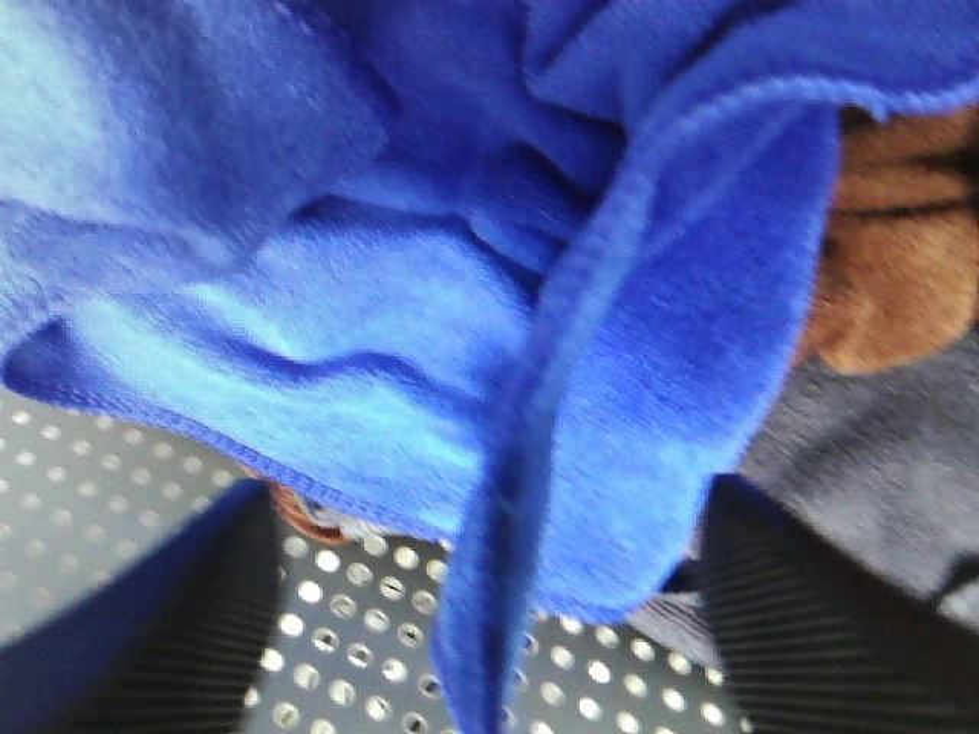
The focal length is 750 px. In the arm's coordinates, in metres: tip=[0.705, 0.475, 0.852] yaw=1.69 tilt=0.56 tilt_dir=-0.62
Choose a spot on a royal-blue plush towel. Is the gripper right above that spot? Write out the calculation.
Royal-blue plush towel: at (461, 306)
Spot straight below the gripper: (552, 395)
Error right in the image ≈ -0.027 m
Error up in the image ≈ -0.004 m
Image right, in the arm's axes = (cos(yaw), sin(yaw)) = (cos(1.69), sin(1.69)) = (-0.119, 0.993)
Image up, in the arm's axes = (-sin(yaw), cos(yaw)) = (-0.993, -0.119)
Move = error right × image right + error up × image up = -0.027 × (-0.119, 0.993) + (-0.004) × (-0.993, -0.119) = (0.007, -0.026) m
Goal = tip + move = (0.705, 0.475) + (0.007, -0.026) = (0.712, 0.449) m
Distance to move = √(0.007² + (-0.026)²) = 0.027 m
Lined up (within 0.02 m)? 0.027 ≥ 0.02, so no
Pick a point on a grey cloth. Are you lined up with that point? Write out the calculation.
Grey cloth: at (857, 461)
Spot straight below the gripper: (552, 395)
Error right in the image ≈ 0.059 m
Error up in the image ≈ -0.015 m
Image right, in the arm's axes = (cos(yaw), sin(yaw)) = (cos(1.69), sin(1.69)) = (-0.119, 0.993)
Image up, in the arm's axes = (-sin(yaw), cos(yaw)) = (-0.993, -0.119)
Move = error right × image right + error up × image up = 0.059 × (-0.119, 0.993) + (-0.015) × (-0.993, -0.119) = (0.008, 0.060) m
Goal = tip + move = (0.705, 0.475) + (0.008, 0.060) = (0.713, 0.535) m
Distance to move = √(0.008² + 0.060²) = 0.061 m
Lined up (within 0.02 m)? 0.061 ≥ 0.02, so no
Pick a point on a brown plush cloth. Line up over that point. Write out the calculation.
Brown plush cloth: at (895, 260)
Spot straight below the gripper: (552, 395)
Error right in the image ≈ 0.051 m
Error up in the image ≈ 0.024 m
Image right, in the arm's axes = (cos(yaw), sin(yaw)) = (cos(1.69), sin(1.69)) = (-0.119, 0.993)
Image up, in the arm's axes = (-sin(yaw), cos(yaw)) = (-0.993, -0.119)
Move = error right × image right + error up × image up = 0.051 × (-0.119, 0.993) + 0.024 × (-0.993, -0.119) = (-0.030, 0.048) m
Goal = tip + move = (0.705, 0.475) + (-0.030, 0.048) = (0.675, 0.523) m
Distance to move = √((-0.030)² + 0.048²) = 0.057 m
Lined up before the move (within 0.02 m)? 0.057 ≥ 0.02, so no
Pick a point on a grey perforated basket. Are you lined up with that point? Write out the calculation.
Grey perforated basket: at (354, 644)
Spot straight below the gripper: (552, 395)
Error right in the image ≈ -0.040 m
Error up in the image ≈ -0.100 m
Image right, in the arm's axes = (cos(yaw), sin(yaw)) = (cos(1.69), sin(1.69)) = (-0.119, 0.993)
Image up, in the arm's axes = (-sin(yaw), cos(yaw)) = (-0.993, -0.119)
Move = error right × image right + error up × image up = -0.040 × (-0.119, 0.993) + (-0.100) × (-0.993, -0.119) = (0.104, -0.028) m
Goal = tip + move = (0.705, 0.475) + (0.104, -0.028) = (0.809, 0.447) m
Distance to move = √(0.104² + (-0.028)²) = 0.108 m
Lined up (within 0.02 m)? 0.108 ≥ 0.02, so no
